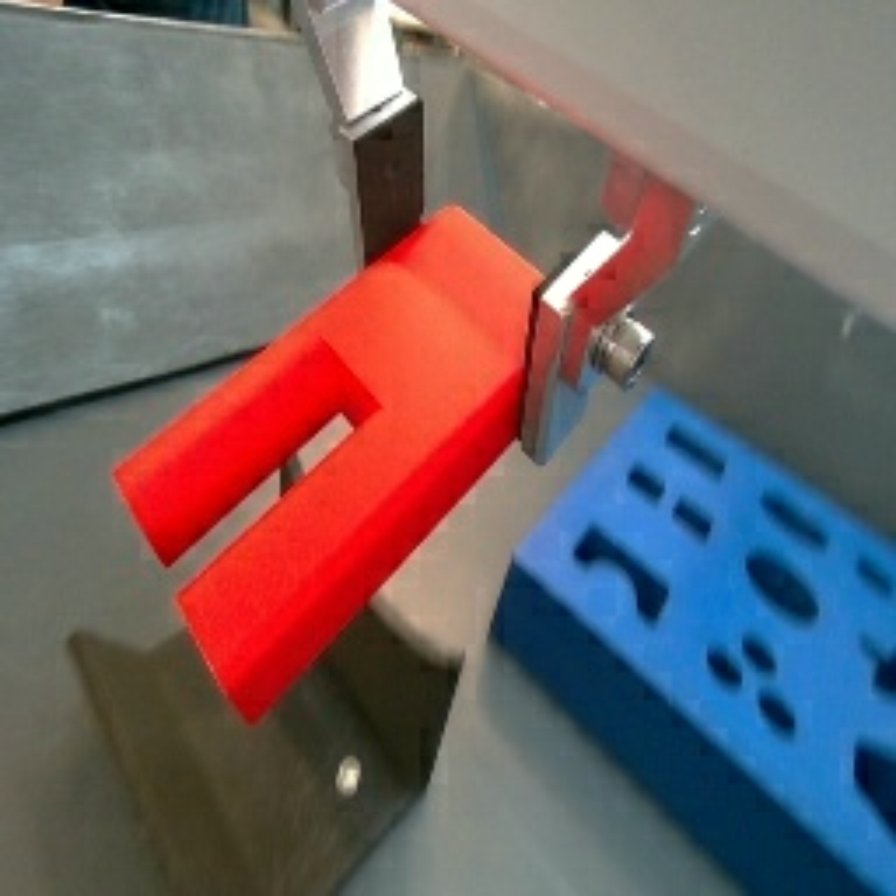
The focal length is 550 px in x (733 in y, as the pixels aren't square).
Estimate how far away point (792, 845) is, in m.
0.232
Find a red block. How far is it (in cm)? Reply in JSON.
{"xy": [425, 351], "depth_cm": 12.7}
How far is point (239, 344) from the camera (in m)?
0.426
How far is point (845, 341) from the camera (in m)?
0.458
